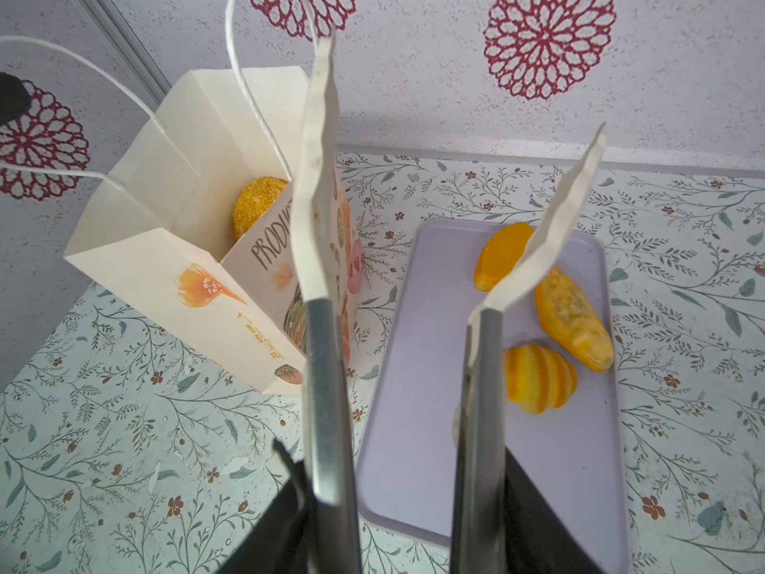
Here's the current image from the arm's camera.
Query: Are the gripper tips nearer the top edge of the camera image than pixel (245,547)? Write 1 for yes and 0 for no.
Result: 1.
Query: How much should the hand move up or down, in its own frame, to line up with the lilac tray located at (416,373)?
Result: The TCP, moving up or down in the end effector's frame to center on the lilac tray located at (416,373), needs to go 7.5 in down.
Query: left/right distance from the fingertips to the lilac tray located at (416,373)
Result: 0.4 in to the right to line up with the lilac tray located at (416,373).
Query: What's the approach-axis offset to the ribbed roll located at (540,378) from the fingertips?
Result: Something like 7.5 in.
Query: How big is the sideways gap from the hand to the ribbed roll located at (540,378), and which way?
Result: It's 5.4 in to the right.
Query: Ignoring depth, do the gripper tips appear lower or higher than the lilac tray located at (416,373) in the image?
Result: In the image, the gripper tips appear lower than the lilac tray located at (416,373).
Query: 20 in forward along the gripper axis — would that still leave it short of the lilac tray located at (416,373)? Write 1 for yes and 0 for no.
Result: 0
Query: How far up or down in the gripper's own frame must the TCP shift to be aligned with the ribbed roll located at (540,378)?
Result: The up/down move of the end effector in its own frame that lines it up with the ribbed roll located at (540,378) is 5.8 in down.
